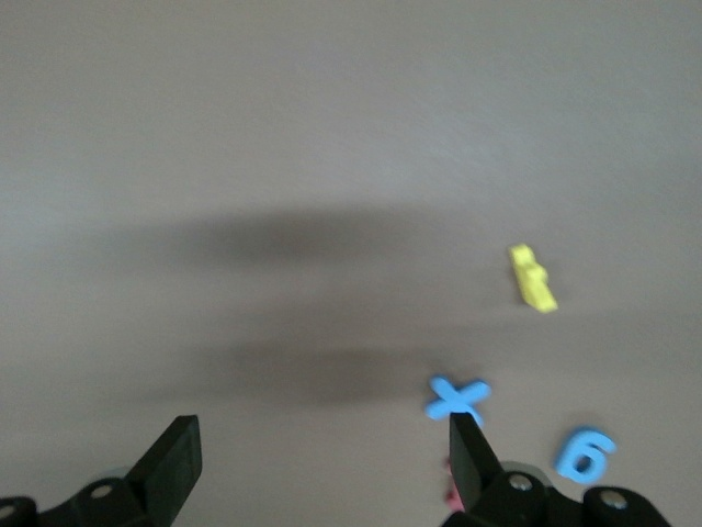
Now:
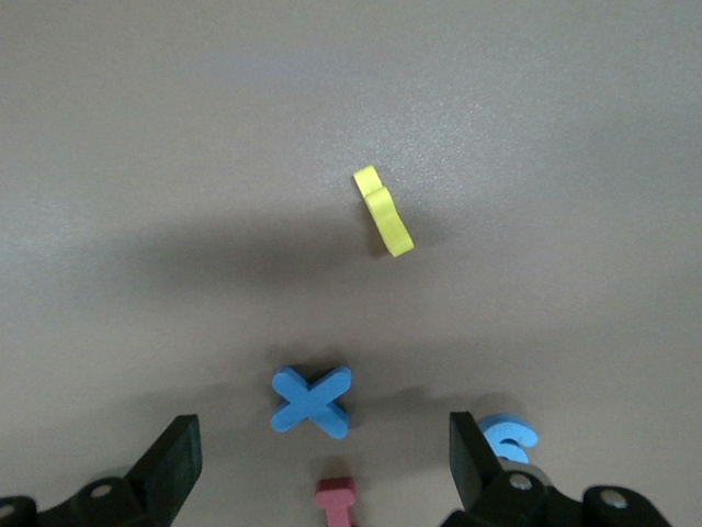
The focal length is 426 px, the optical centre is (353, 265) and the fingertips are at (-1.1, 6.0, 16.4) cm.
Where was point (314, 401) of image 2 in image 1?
[461, 401]
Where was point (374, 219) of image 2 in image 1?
[521, 281]
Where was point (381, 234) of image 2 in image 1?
[526, 293]
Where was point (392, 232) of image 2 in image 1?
[540, 295]
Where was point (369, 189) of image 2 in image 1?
[525, 263]
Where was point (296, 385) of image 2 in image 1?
[451, 389]
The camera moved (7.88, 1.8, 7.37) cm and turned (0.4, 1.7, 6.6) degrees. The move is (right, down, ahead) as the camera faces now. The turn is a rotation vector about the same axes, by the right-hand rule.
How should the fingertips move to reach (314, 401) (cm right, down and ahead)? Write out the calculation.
Same point in image 1: (461, 401)
Lens distortion: small
Corrected for the turn = (461, 401) rotated by (-0.4, -1.7, -6.6) degrees = (463, 391)
Shift in x = 463 − 314 = 149 px
Pixels from centre = 463 − 353 = 110 px
Depth = (focal length × move right − pixels from centre × move ahead) ÷ shift = (426 × 7.88 − 110 × 7.37) ÷ 149 = (3356.88 − 810.7) ÷ 149 = 2546.18 ÷ 149 = 17.1 cm
Right of the camera = (x − centre x) × depth ÷ focal length = (314 − 353) × 17.1 ÷ 426 = -1.6 cm
Down from the camera = (y − centre y) × depth ÷ focal length = (401 − 265) × 17.1 ÷ 426 = 5.5 cm
Offset = (right, down, depth) − fingertips = (-1.6, 5.5, 17.1) − (-1.1, 6.0, 16.4) = (-0.5, -0.5, 0.7) cm
Between the fingers? maybe
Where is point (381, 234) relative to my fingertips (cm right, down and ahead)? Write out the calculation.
Same point in image 1: (526, 293)
Lens distortion: small
Corrected for the turn = (526, 293) rotated by (-0.4, -1.7, -6.6) degrees = (514, 277)
Shift in x = 514 − 381 = 133 px
Pixels from centre = 514 − 353 = 161 px
Depth = (focal length × move right − pixels from centre × move ahead) ÷ shift = (426 × 7.88 − 161 × 7.37) ÷ 133 = (3356.88 − 1186.57) ÷ 133 = 2170.31 ÷ 133 = 16.3 cm
Right of the camera = (x − centre x) × depth ÷ focal length = (381 − 353) × 16.3 ÷ 426 = 1.1 cm
Down from the camera = (y − centre y) × depth ÷ focal length = (234 − 265) × 16.3 ÷ 426 = -1.2 cm
Offset = (right, down, depth) − fingertips = (1.1, -1.2, 16.3) − (-1.1, 6.0, 16.4) = (2.2, -7.2, -0.1) cm
Between the fingers? no
